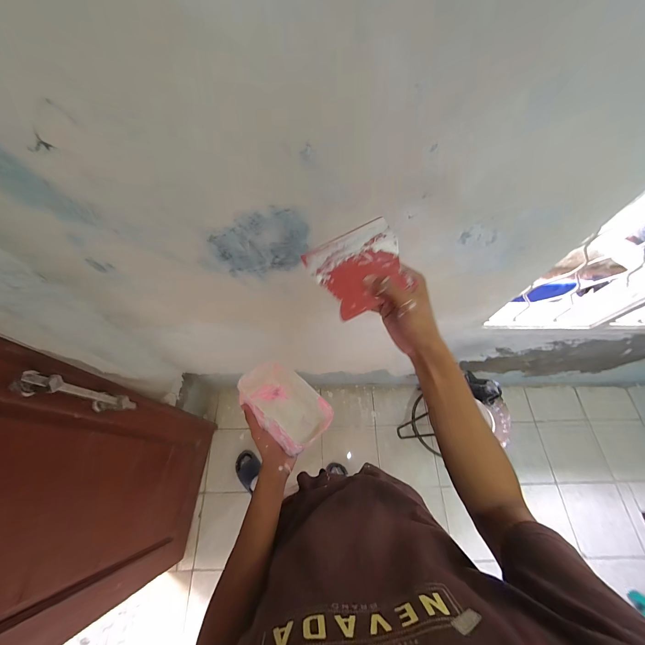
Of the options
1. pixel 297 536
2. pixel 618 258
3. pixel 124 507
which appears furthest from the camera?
pixel 618 258

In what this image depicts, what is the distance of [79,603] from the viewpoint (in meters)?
0.709

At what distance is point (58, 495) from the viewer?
62.6 centimetres

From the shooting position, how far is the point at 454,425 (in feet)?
1.221

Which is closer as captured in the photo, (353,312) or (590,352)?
(353,312)

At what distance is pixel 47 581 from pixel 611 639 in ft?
3.220

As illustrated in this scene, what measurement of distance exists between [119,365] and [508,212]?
1160 millimetres

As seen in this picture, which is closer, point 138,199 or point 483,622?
point 483,622

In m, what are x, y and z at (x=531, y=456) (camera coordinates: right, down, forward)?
(1.118, 0.718, 1.473)

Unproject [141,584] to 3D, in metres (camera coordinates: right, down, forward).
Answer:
(-0.619, 0.894, 0.939)

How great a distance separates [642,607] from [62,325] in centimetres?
240.6

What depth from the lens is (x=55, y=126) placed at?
0.386 meters

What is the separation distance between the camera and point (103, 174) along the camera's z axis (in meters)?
0.463

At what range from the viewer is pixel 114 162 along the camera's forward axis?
0.446m

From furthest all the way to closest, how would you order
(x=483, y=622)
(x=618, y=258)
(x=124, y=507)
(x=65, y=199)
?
(x=618, y=258) → (x=124, y=507) → (x=65, y=199) → (x=483, y=622)

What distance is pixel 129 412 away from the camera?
81.0 cm

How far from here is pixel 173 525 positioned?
1123mm

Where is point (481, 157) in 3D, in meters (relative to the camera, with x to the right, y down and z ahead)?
(0.248, -0.257, 0.430)

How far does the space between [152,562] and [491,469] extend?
1240 mm

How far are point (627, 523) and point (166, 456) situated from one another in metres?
2.128

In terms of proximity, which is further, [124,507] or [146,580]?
[146,580]

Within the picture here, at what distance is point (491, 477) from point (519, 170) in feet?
1.582

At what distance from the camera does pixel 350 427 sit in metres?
1.551
